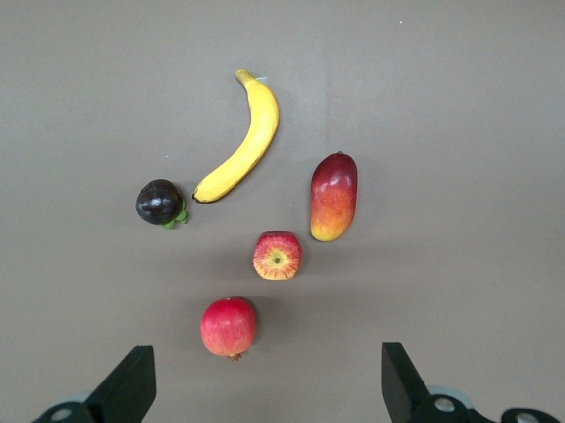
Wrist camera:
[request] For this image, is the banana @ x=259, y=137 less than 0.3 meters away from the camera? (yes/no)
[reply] no
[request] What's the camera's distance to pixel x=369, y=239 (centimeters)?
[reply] 55.9 centimeters
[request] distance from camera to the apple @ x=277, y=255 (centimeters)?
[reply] 50.3 centimeters
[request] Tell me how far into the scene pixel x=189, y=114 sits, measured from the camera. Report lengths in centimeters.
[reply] 54.1 centimeters
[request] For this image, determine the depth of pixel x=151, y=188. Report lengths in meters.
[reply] 0.509 meters
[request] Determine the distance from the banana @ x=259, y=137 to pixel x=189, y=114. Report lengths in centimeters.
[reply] 11.2 centimeters
